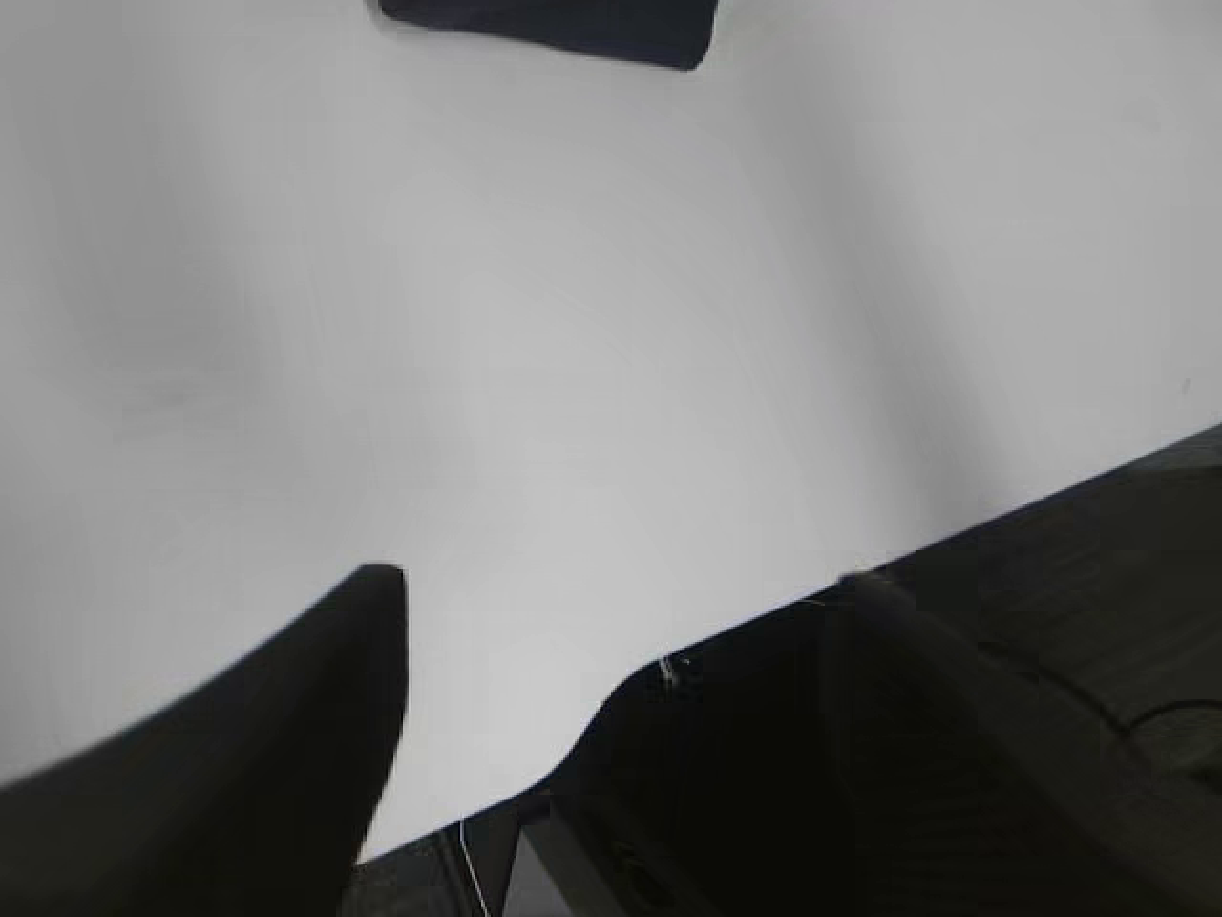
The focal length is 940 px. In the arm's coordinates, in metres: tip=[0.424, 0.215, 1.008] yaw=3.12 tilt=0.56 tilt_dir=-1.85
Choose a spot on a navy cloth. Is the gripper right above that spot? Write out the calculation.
Navy cloth: pixel (669, 33)
Spot straight below the gripper: (521, 617)
Offset right in the picture ≈ 0.053 m
Offset up in the picture ≈ 0.233 m
Picture right, in the arm's axes = (cos(yaw), sin(yaw)) = (cos(3.12), sin(3.12)) = (-1.000, 0.022)
Picture up, in the arm's axes = (-sin(yaw), cos(yaw)) = (-0.022, -1.000)
Move = offset right × picture right + offset up × picture up = 0.053 × (-1.000, 0.022) + 0.233 × (-0.022, -1.000) = (-0.058, -0.232) m
Goal = tip + move = (0.424, 0.215) + (-0.058, -0.232) = (0.366, -0.017) m
Distance to move = √((-0.058)² + (-0.232)²) = 0.239 m
Lined up (within 0.02 m)? 0.239 ≥ 0.02, so no
